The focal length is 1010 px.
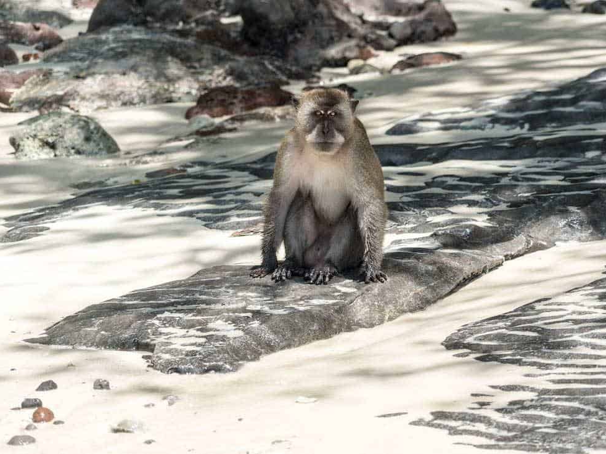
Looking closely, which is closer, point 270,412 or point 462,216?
point 270,412

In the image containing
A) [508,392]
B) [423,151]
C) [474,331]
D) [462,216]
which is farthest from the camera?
[423,151]

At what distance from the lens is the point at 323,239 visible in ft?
20.3

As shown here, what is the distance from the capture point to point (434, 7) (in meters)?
18.5

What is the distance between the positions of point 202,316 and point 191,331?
0.72 feet

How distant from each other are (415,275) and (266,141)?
653 centimetres

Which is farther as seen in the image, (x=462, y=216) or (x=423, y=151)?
(x=423, y=151)

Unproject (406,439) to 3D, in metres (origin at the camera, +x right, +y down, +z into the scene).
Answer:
(0.35, 0.73, 3.47)

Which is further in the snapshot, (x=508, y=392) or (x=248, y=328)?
(x=248, y=328)

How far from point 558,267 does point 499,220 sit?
0.96m

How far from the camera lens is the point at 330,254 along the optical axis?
6.16 metres

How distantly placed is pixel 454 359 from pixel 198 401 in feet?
3.73

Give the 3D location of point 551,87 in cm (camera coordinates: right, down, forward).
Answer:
(297, -166, 1210)

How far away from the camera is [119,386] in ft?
15.0

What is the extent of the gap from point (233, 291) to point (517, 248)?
2020mm

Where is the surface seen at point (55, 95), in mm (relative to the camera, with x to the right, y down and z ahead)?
(-3665, -1956, 15029)

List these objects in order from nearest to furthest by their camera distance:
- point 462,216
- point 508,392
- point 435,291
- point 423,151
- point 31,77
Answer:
point 508,392, point 435,291, point 462,216, point 423,151, point 31,77

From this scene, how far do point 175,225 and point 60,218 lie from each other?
1.22 metres

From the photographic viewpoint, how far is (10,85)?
50.5 ft

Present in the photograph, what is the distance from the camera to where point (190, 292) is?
5915 millimetres

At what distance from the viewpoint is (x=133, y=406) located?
14.0 ft

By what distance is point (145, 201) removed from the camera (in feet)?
30.1

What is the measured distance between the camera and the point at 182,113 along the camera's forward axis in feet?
47.4
